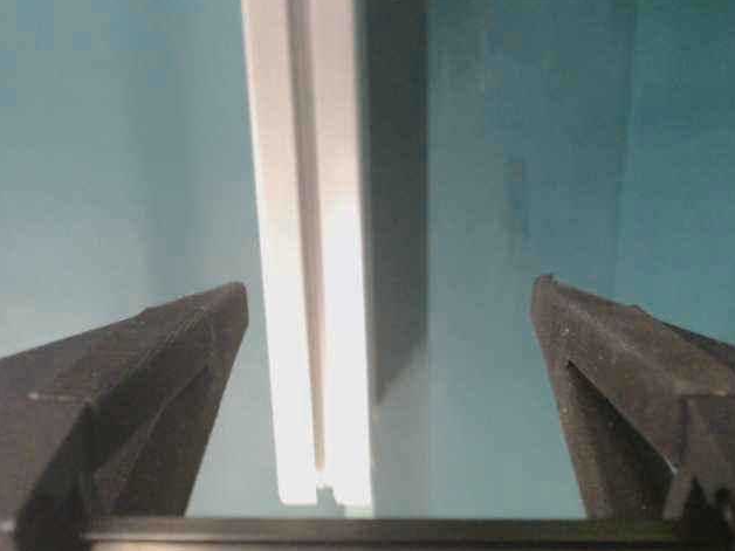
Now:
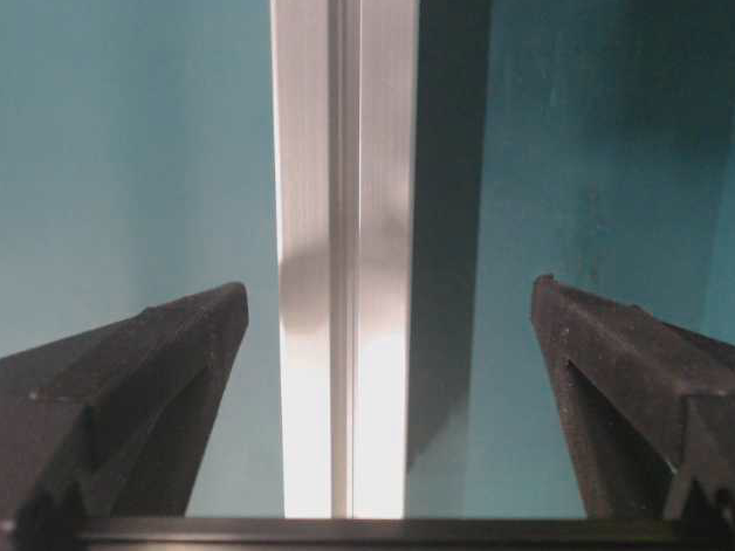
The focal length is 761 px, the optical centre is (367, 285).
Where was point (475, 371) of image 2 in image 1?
[432, 314]
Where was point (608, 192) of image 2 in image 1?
[533, 160]
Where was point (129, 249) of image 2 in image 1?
[140, 221]
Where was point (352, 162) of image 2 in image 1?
[311, 140]
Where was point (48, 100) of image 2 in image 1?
[69, 99]
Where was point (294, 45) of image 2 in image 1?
[261, 51]
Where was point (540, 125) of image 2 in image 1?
[473, 106]
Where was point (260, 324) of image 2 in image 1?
[250, 280]
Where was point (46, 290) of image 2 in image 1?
[72, 258]
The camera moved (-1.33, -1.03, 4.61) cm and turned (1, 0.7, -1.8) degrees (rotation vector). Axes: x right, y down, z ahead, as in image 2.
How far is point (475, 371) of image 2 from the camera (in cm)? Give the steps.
Match in image 1: (432, 314)
Lens distortion: small
With the camera's turn undone = (432, 314) rotated by (-1, -0.7, 1.8) degrees = (422, 329)
Parallax in x = 422 − 475 = -53 px
Pixels from centre = 422 − 367 = 55 px
Depth = (focal length × move right − pixels from centre × move ahead) ÷ parallax = (761 × (-1.33) − 55 × 4.61) ÷ (-53) = (-1012.13 − 253.55) ÷ (-53) = -1265.68 ÷ (-53) = 23.9 cm
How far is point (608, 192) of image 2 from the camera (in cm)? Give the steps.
Match in image 1: (533, 160)
Lens distortion: small
With the camera's turn undone = (533, 160) rotated by (-1, -0.7, 1.8) degrees = (526, 179)
Parallax in x = 526 − 608 = -82 px
Pixels from centre = 526 − 367 = 159 px
Depth = (focal length × move right − pixels from centre × move ahead) ÷ parallax = (761 × (-1.33) − 159 × 4.61) ÷ (-82) = (-1012.13 − 732.99) ÷ (-82) = -1745.12 ÷ (-82) = 21.3 cm
